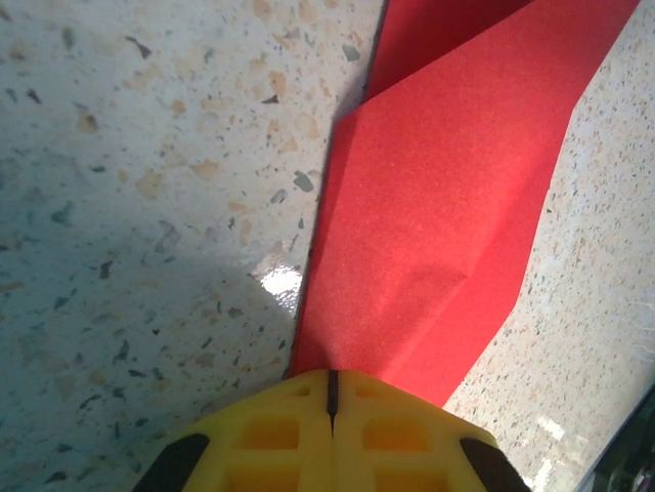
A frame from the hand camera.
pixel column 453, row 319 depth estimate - 11.9 cm
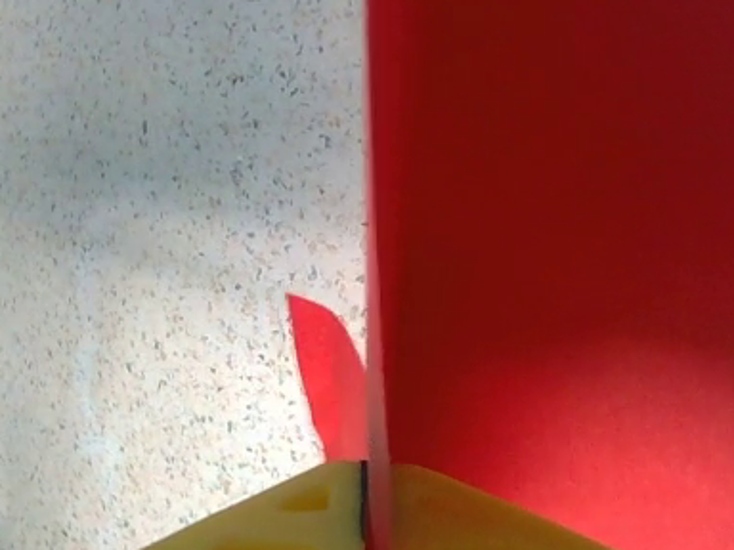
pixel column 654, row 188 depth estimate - 16.2 cm
